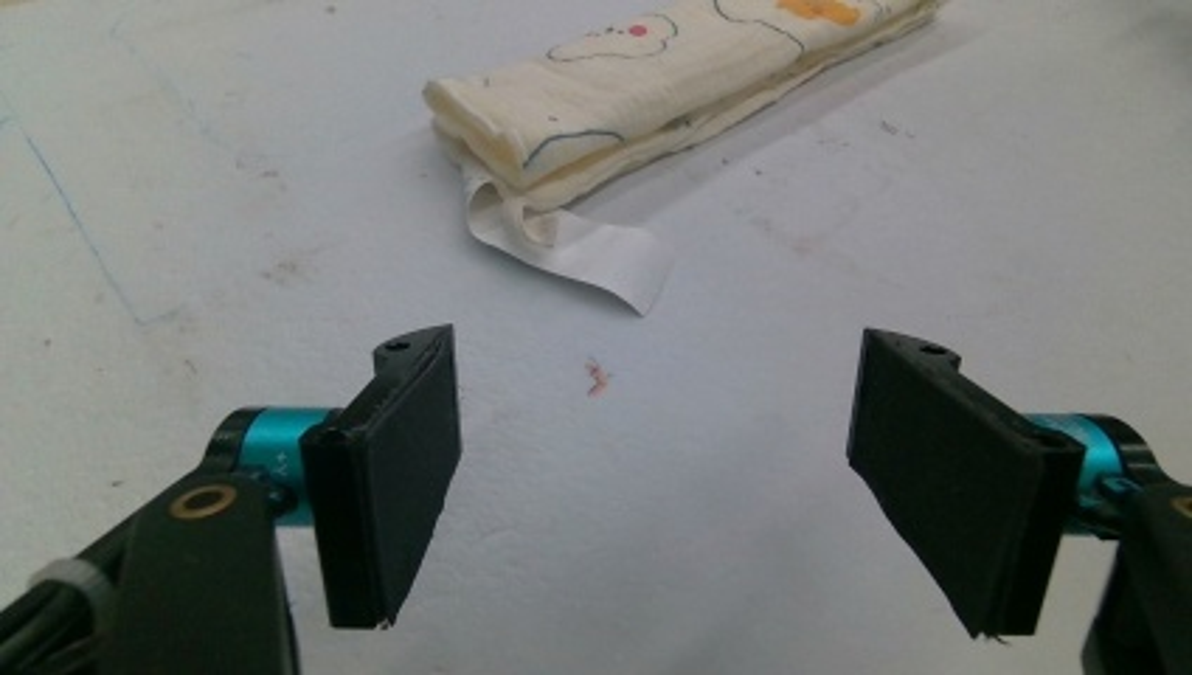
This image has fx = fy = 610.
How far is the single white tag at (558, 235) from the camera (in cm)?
20.3
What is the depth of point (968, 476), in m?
0.07
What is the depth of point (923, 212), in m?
0.23
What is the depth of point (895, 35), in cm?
31.7
